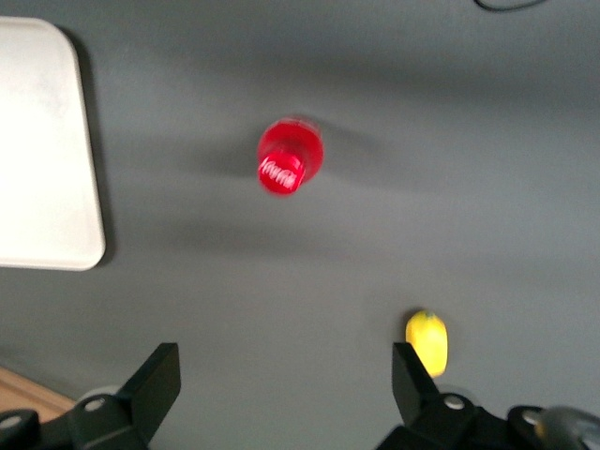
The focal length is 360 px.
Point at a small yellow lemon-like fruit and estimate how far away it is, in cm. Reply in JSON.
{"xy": [426, 328], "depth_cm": 41.7}
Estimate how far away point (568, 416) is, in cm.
8.8
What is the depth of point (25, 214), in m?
0.418
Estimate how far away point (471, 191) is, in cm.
39.4
